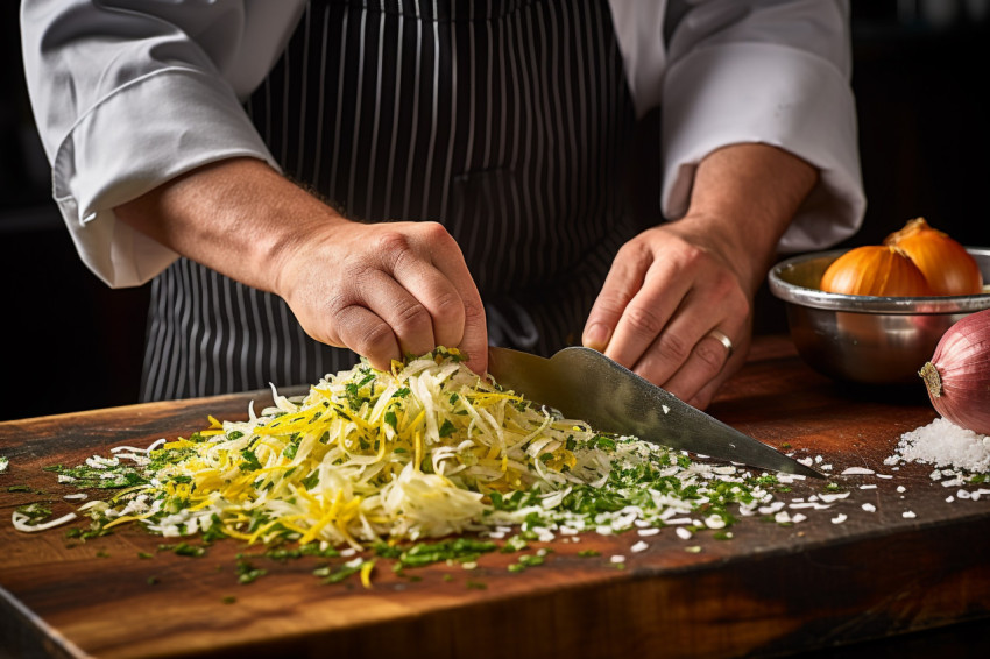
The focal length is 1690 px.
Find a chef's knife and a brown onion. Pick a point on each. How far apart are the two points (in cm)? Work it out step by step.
Chef's knife: pixel (628, 405), depth: about 89.4 cm
Brown onion: pixel (875, 274), depth: about 94.5 cm
Offset across the image: about 15.9 cm
Depth offset = 94.5 - 89.4 = 5.1 cm
Straight-line distance = sqrt(offset across the image^2 + depth offset^2) = sqrt(15.9^2 + 5.1^2) = 16.7 cm
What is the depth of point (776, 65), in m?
1.129
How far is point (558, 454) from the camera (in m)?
0.847
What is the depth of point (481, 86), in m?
1.079
